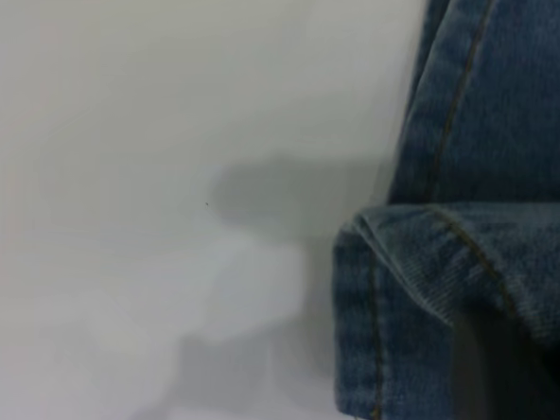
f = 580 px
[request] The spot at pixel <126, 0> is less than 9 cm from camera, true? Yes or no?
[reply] No.
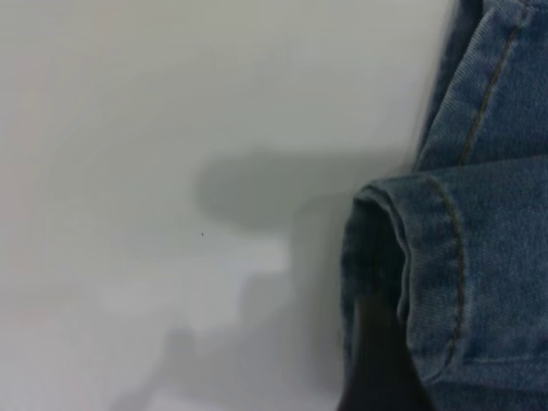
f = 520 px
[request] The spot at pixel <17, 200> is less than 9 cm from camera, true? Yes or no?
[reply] No.
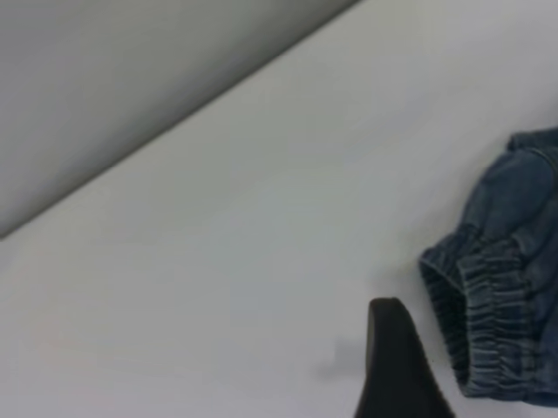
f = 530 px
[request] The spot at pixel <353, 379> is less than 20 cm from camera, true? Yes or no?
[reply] No.
